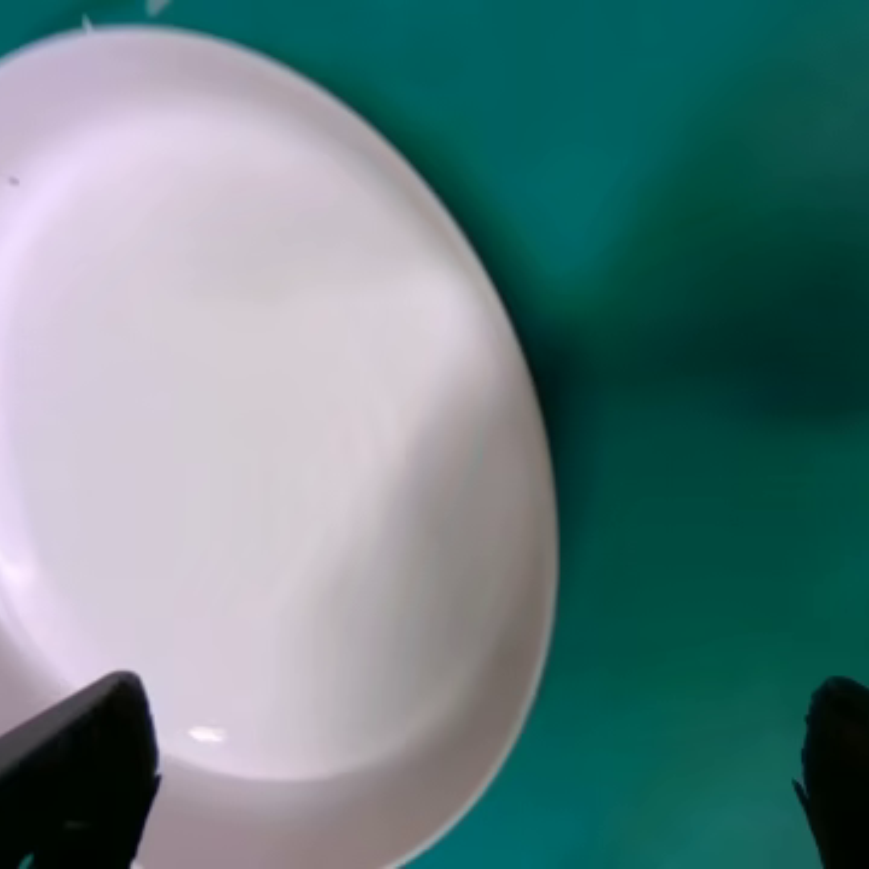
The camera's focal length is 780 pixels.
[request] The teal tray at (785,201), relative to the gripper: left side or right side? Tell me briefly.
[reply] It's right for the teal tray at (785,201).
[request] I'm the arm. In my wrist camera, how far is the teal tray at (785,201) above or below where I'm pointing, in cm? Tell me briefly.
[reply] Go 5.0 cm up.
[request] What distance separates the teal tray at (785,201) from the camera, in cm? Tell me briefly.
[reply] Roughly 14.0 cm from the viewpoint.
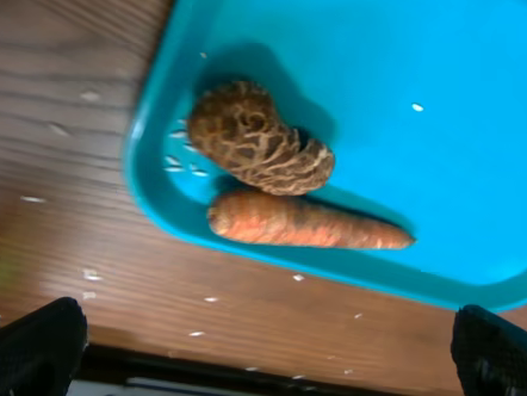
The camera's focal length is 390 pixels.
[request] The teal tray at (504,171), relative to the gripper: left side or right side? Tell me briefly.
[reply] It's right for the teal tray at (504,171).
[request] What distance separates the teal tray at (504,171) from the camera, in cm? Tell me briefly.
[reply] Roughly 21.5 cm from the viewpoint.
